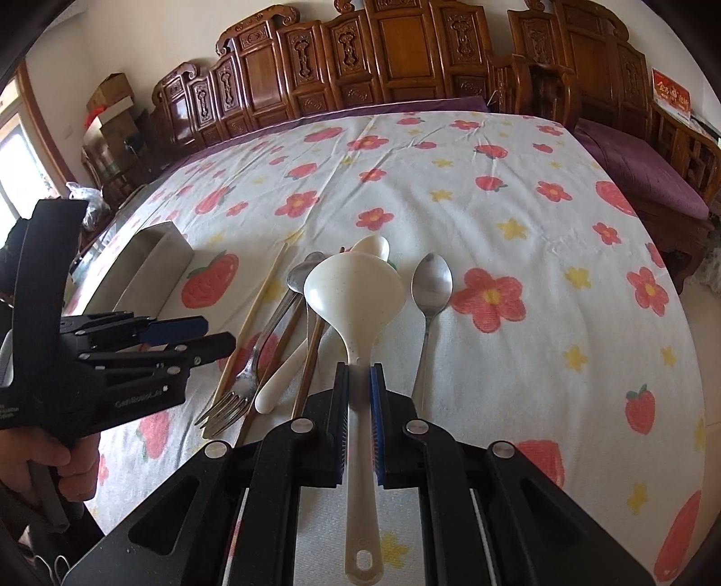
- How much is the distance from the point at [504, 413] to the point at [442, 222] in cm? Tell me briefly.
- Roughly 17.3 cm in a straight line.
- What is the distance between the camera and the point at [513, 177] in cm? Tell me briefly.
- Around 26.6 cm.
- Camera-to-point at [541, 166] range in cm? Tell me briefly.
- Close to 27.5 cm.
- ok so the point at [554, 459] and the point at [442, 222], which one is further away from the camera in this shot
Answer in a sentence.
- The point at [442, 222] is deeper.
- Where along the depth axis is the point at [415, 211], counting from the camera in cm? Tell me briefly.
- Depth: 25.8 cm.
